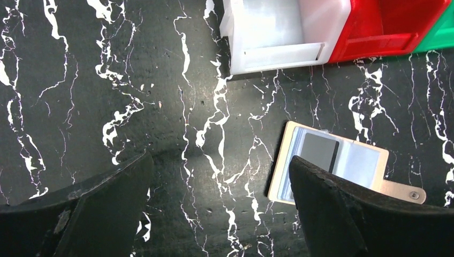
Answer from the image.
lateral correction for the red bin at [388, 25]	228 mm to the right
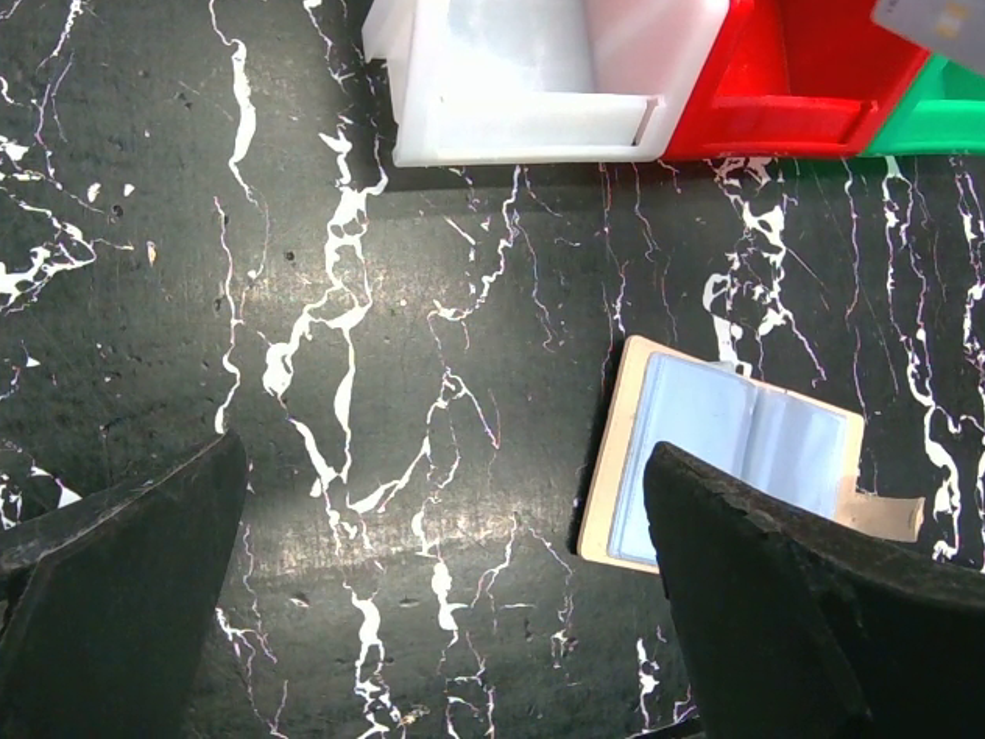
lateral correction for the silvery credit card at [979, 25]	182 mm to the right
